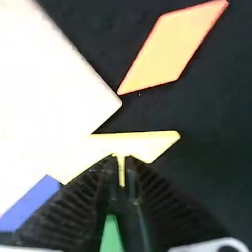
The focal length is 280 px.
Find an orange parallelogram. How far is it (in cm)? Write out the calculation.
Position in the image: (172, 43)
Opposite edges: (150, 31), (190, 59)
Apparent span = sqrt((190 - 150)^2 + (59 - 31)^2) = 49 px
True span ≈ 2.8 cm
Distance from the camera = focal length * true span / apparent span = 280 * 2.8 / 49 = 16.0 cm
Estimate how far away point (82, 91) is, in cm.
16.5
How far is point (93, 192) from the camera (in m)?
0.104
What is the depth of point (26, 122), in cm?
16.7
